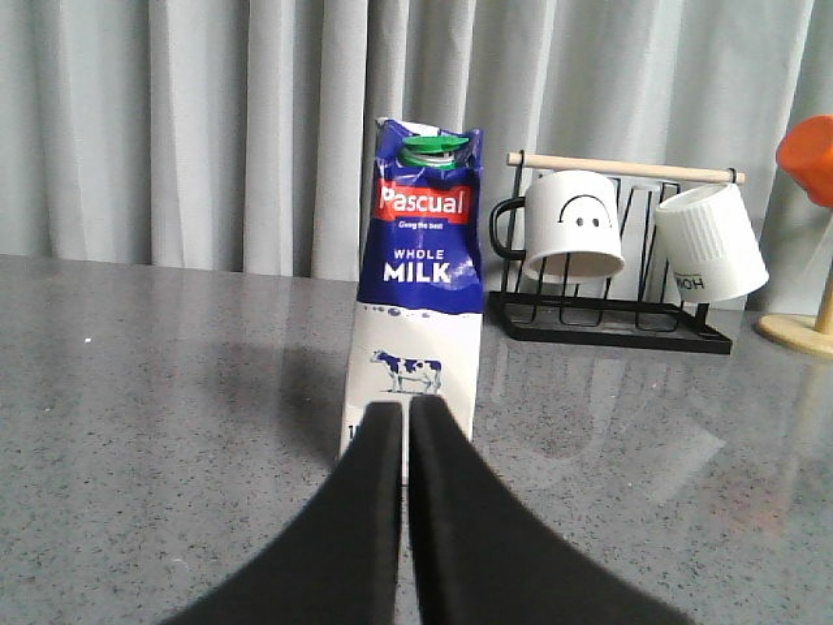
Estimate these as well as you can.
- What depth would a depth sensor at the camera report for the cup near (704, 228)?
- approx. 60.0 cm
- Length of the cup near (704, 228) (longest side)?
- approx. 11.3 cm
